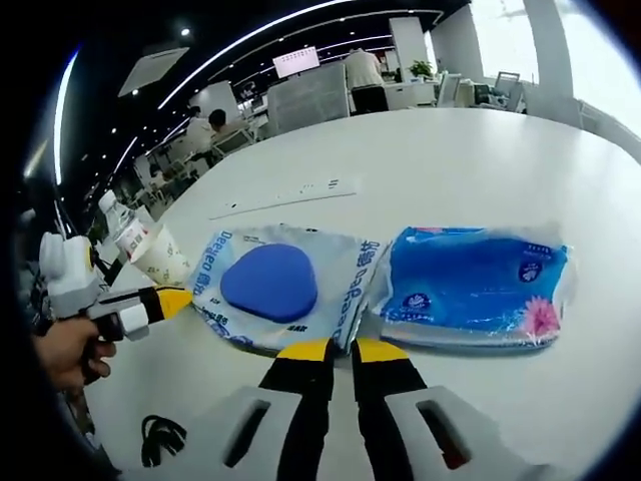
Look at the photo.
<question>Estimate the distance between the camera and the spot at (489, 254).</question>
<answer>11.2 centimeters.</answer>
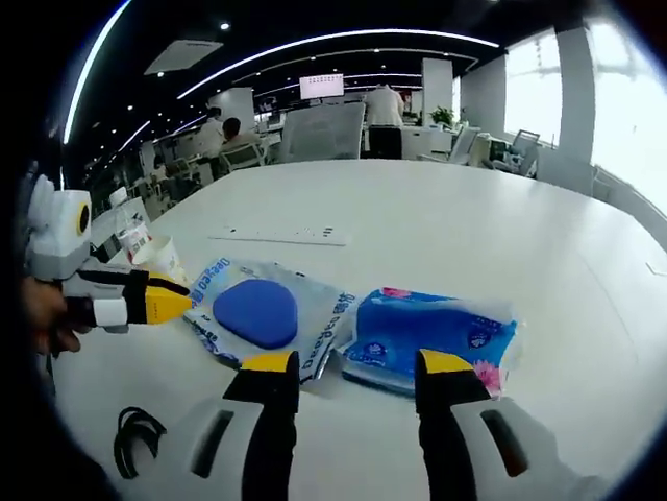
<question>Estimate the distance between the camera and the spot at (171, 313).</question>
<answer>14.0 centimeters.</answer>
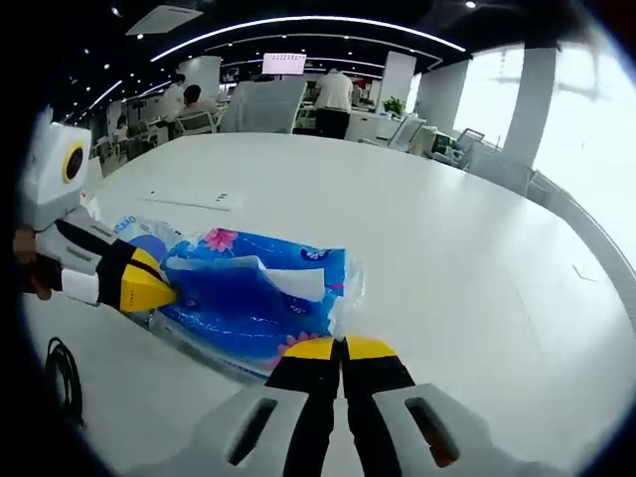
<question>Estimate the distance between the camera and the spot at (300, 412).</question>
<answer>5.0 centimeters.</answer>
